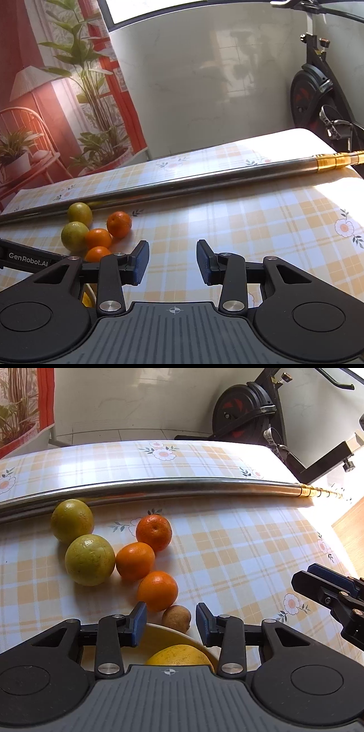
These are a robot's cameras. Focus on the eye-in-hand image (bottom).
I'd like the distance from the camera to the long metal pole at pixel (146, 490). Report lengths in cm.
25.0 cm
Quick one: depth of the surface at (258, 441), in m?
0.882 m
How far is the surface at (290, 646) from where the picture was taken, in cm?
7.6 cm
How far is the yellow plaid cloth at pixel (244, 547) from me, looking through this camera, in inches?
10.8 in
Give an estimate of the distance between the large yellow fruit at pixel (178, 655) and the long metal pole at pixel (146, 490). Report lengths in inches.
7.5 in
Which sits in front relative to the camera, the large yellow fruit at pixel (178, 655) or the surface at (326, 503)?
the large yellow fruit at pixel (178, 655)
